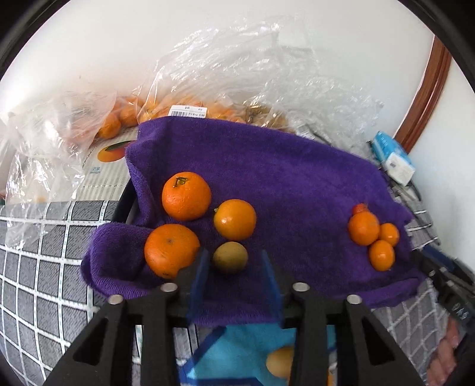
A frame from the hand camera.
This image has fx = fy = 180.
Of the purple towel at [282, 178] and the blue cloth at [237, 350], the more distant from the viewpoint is the purple towel.
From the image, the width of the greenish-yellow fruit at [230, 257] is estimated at 0.023 m.
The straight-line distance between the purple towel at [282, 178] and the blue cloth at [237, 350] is 0.186 m.
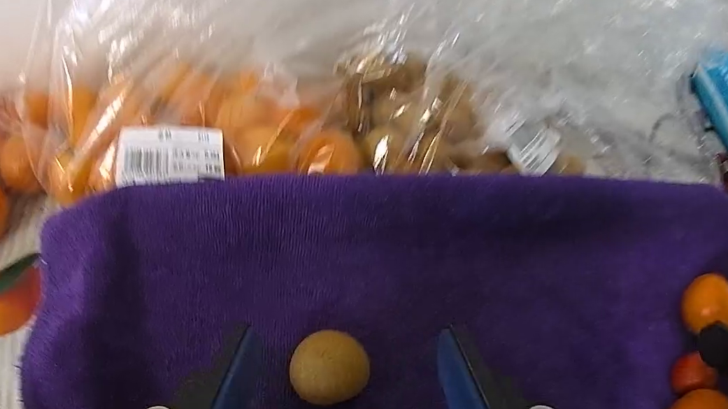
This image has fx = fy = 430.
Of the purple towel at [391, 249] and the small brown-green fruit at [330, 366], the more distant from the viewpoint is the purple towel.
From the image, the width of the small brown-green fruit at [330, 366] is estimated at 0.028 m.
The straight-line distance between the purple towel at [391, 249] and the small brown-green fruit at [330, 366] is 0.058 m.
